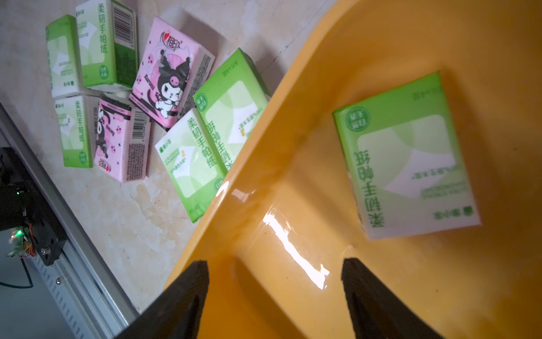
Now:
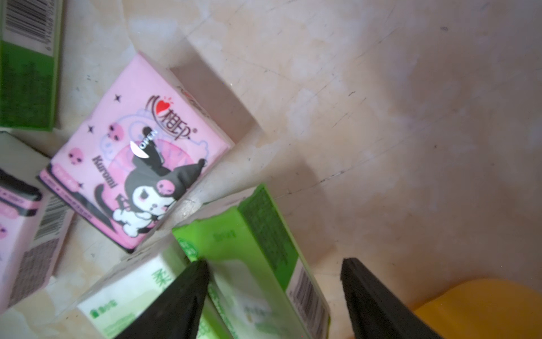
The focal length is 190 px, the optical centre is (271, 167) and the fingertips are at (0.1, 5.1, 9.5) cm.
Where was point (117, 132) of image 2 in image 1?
[151, 58]
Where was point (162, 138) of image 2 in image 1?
[168, 52]
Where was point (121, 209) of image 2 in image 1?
[158, 100]
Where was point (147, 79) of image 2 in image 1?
[159, 26]
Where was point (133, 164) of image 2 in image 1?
[159, 72]
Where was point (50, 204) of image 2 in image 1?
[135, 115]
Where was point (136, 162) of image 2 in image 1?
[160, 71]
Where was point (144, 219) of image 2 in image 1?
[168, 104]
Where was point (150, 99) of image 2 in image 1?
[161, 35]
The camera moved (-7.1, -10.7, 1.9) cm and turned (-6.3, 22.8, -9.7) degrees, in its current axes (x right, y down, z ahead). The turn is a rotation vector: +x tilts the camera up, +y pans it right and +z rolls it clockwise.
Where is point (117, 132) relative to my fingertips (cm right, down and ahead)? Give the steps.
Same point in image 1: (151, 58)
Lens distortion: small
Without the rotation = (151, 58) rotated by (6.3, -22.8, 9.7) degrees = (15, -73)
Parallax in y = -73 - 132 = -205 px
Pixels from centre = -73 - 167 = -240 px
Depth = (focal length · move down - pixels from centre · move ahead) / parallax = (190 · (-10.7) - (-240) · 1.9) / (-205) = (-2033 - (-456)) / (-205) = -1577 / (-205) = 7.7 cm
Right of the camera = (x - centre x) · depth / focal length = (117 - 271) · 7.7 / 190 = -6.2 cm
Down from the camera = (y - centre y) · depth / focal length = (132 - 167) · 7.7 / 190 = -1.4 cm
From the fingertips = (right, down, depth) - fingertips = (-6.2, -1.4, 7.7) - (0.1, 5.1, 9.5) = (-6.3, -6.5, -1.8) cm
Between the fingers? no
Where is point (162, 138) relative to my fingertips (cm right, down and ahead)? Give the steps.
Same point in image 1: (168, 52)
Lens distortion: small
Without the rotation = (168, 52) rotated by (6.3, -22.8, 9.7) degrees = (53, -67)
Parallax in y = -67 - 138 = -205 px
Pixels from centre = -67 - 167 = -234 px
Depth = (focal length · move down - pixels from centre · move ahead) / parallax = (190 · (-10.7) - (-234) · 1.9) / (-205) = (-2033 - (-444.6)) / (-205) = -1588.4 / (-205) = 7.7 cm
Right of the camera = (x - centre x) · depth / focal length = (162 - 271) · 7.7 / 190 = -4.4 cm
Down from the camera = (y - centre y) · depth / focal length = (138 - 167) · 7.7 / 190 = -1.2 cm
From the fingertips = (right, down, depth) - fingertips = (-4.4, -1.2, 7.7) - (0.1, 5.1, 9.5) = (-4.5, -6.3, -1.8) cm
Between the fingers? no
